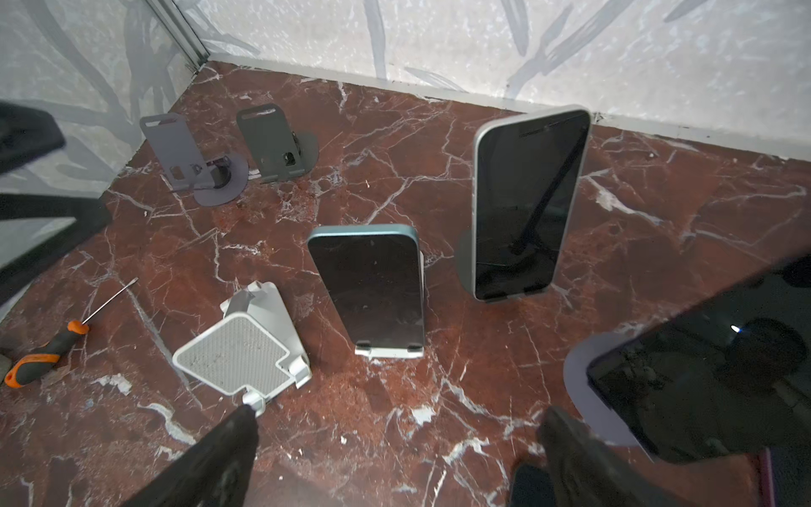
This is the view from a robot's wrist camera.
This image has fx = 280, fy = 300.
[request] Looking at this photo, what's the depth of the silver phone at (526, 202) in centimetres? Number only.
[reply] 20.1
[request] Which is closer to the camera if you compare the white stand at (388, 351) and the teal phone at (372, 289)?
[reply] teal phone
